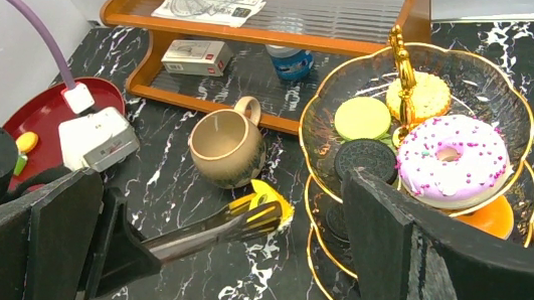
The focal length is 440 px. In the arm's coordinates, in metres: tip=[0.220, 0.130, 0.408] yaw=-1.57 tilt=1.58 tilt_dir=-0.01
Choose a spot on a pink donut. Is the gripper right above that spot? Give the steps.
Pink donut: at (452, 152)
Going straight down, the gripper lands: below the image
Gap right in the image ≈ 0.107 m
Gap up in the image ≈ 0.090 m
Image right, in the arm's axes = (cos(yaw), sin(yaw)) = (cos(-1.57), sin(-1.57)) = (0.001, -1.000)
Image up, in the arm's axes = (-sin(yaw), cos(yaw)) = (1.000, 0.001)
Move = gap right · image right + gap up · image up = 0.107 · (0.001, -1.000) + 0.090 · (1.000, 0.001) = (0.090, -0.107) m
Goal = tip + move = (0.220, 0.130) + (0.090, -0.107) = (0.310, 0.023) m
Distance to move = √(0.090² + (-0.107)²) = 0.140 m
Lined up (within 0.02 m)? 0.140 ≥ 0.02, so no
